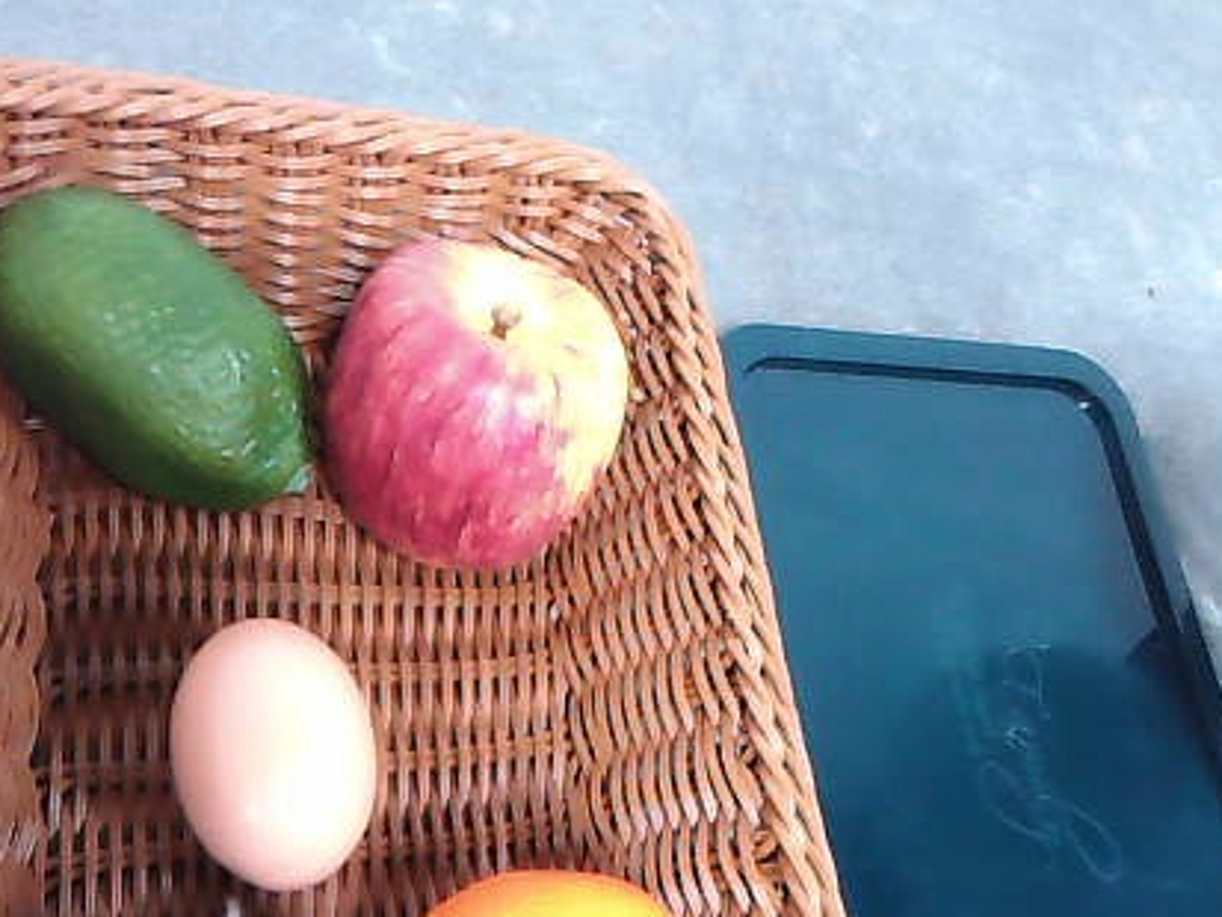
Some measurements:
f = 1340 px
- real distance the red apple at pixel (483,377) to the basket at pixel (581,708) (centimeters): 10
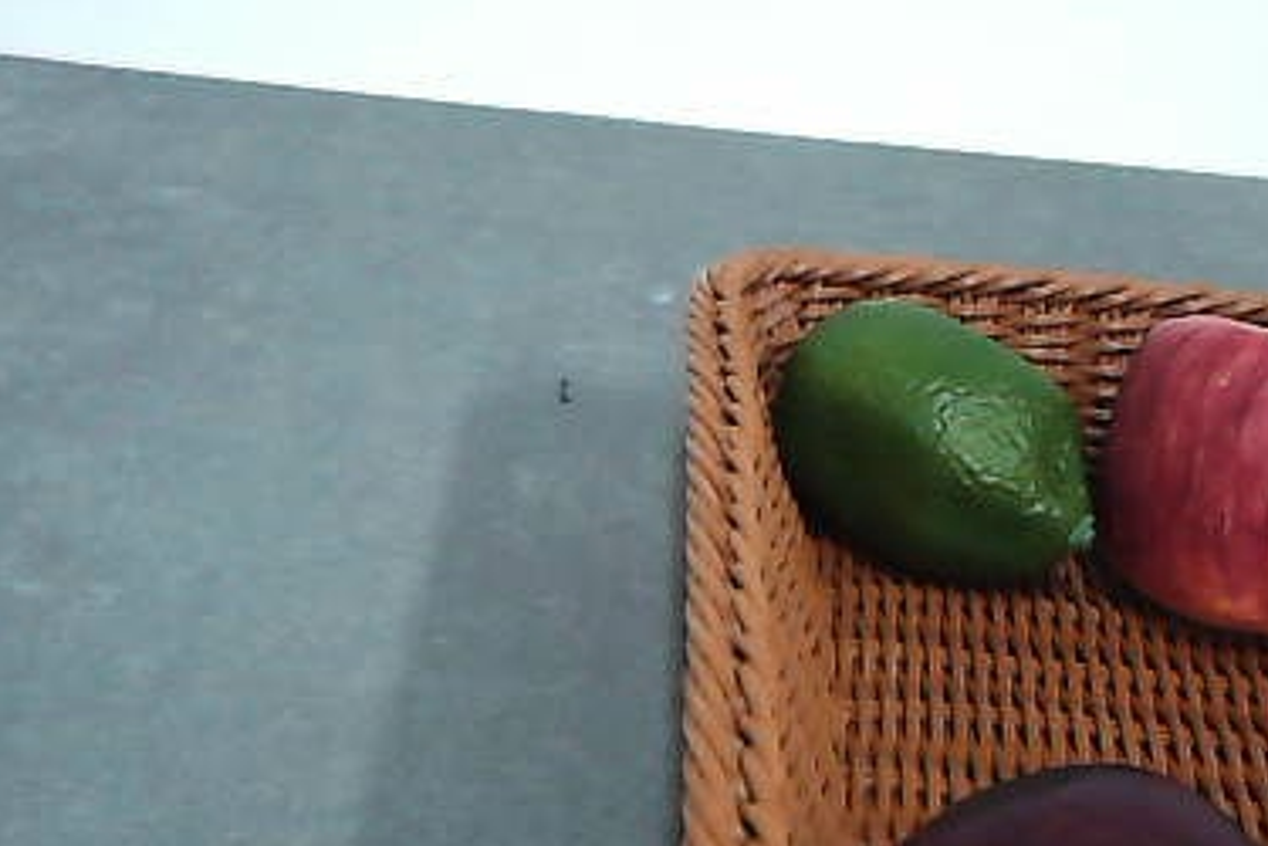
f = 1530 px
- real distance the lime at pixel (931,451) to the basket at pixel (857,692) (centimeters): 6
